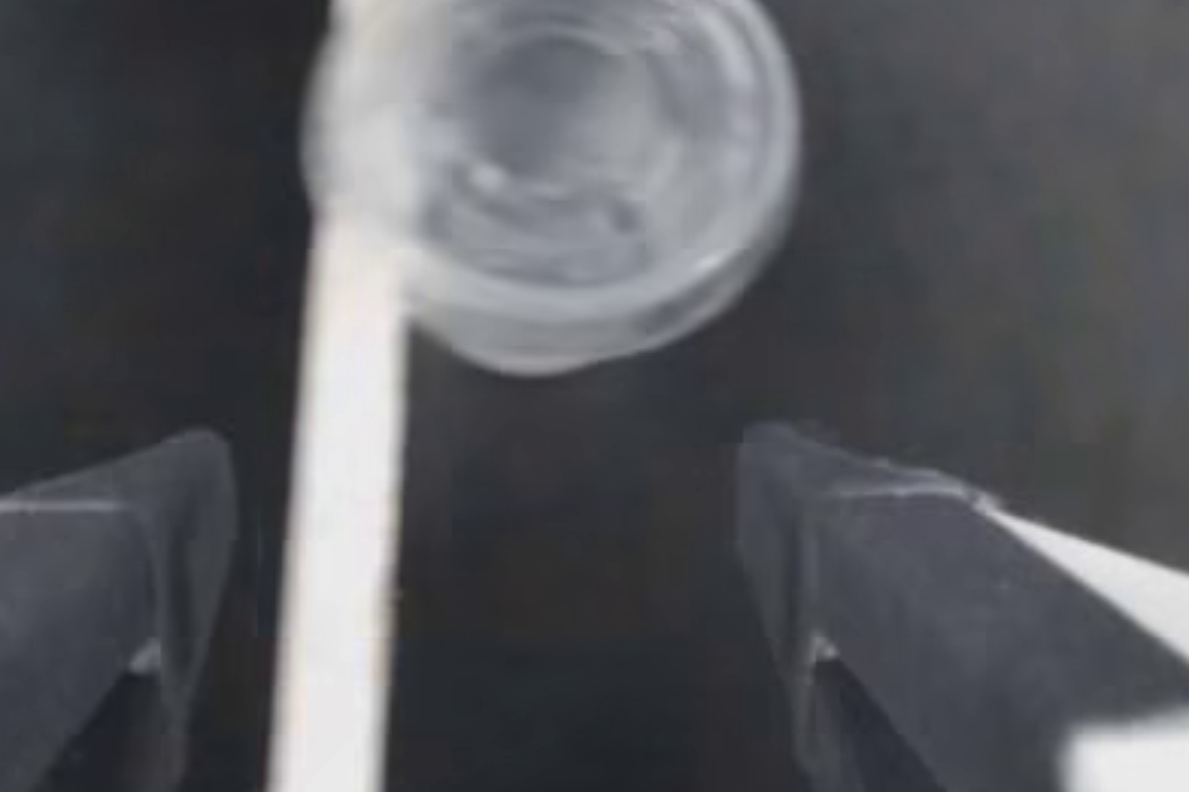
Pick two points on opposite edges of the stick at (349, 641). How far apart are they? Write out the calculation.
Physical span ≈ 1.1 cm
Endpoints: (280, 636), (389, 644)
Apparent span = √((389 - 280)² + (644 - 636)²) = 109 px
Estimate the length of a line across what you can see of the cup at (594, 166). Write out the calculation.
Physical span ≈ 4.4 cm
Endpoints: (389, 3), (746, 286)
Apparent span = √((746 - 389)² + (286 - 3)²) = 456 px
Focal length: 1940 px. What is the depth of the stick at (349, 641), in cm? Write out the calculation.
Depth = focal length · physical span / apparent span = 1940 · 1.1 / 109 = 19.6 cm
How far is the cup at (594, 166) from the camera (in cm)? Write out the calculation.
Depth = focal length · physical span / apparent span = 1940 · 4.4 / 456 = 18.7 cm
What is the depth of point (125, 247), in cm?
21.3
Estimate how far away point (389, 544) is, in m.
0.203
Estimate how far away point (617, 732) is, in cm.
19.8
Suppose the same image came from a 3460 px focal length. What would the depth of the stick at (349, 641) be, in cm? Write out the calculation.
Depth = focal length · physical span / apparent span = 3460 · 1.1 / 109 = 34.9 cm
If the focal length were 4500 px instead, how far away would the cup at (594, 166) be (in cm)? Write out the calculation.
Depth = focal length · physical span / apparent span = 4500 · 4.4 / 456 = 43.4 cm
